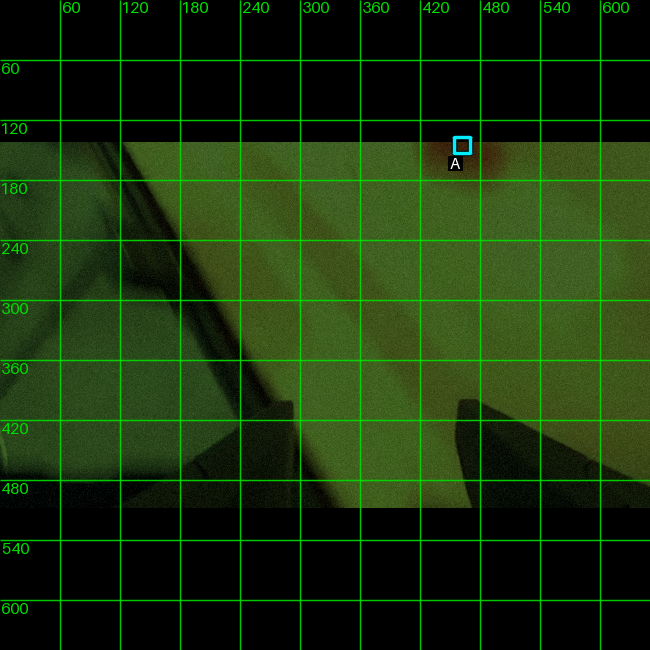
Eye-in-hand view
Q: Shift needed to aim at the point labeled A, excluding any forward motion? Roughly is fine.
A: 56mm to the right; 65mm up
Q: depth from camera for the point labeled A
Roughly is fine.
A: 252mm
